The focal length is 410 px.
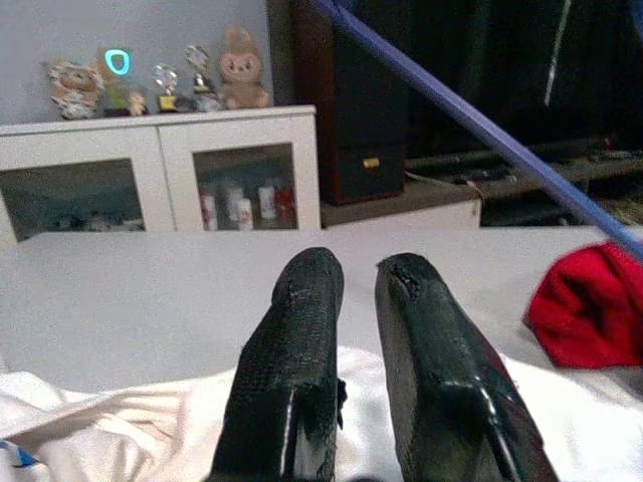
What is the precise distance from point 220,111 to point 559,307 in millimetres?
857

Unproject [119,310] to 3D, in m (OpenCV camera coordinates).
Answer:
(-0.226, 0.078, 0.442)

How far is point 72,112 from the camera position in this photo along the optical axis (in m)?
1.105

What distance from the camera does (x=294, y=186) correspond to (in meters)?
1.105

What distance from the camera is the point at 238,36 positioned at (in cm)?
126.4

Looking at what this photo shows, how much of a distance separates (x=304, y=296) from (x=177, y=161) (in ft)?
3.166

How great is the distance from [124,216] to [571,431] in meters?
1.015

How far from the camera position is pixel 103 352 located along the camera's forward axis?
14.38 inches

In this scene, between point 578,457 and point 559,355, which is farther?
point 559,355

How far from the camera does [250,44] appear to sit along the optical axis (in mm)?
1276

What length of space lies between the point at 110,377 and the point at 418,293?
1.105 ft

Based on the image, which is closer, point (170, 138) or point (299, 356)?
point (299, 356)

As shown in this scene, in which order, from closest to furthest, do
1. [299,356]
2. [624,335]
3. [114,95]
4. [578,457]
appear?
[299,356], [578,457], [624,335], [114,95]

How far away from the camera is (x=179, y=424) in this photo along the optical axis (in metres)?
0.198

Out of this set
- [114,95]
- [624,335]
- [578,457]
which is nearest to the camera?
[578,457]

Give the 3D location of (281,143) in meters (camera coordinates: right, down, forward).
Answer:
(-0.112, -0.248, 1.049)

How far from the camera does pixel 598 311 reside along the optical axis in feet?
1.121

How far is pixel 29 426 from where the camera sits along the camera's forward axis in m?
0.215

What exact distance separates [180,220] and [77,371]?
2.268 feet

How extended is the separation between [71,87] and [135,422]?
1.192 m

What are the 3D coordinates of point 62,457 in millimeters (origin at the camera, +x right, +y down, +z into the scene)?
(-130, 109, 200)

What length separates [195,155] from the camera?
97.8cm
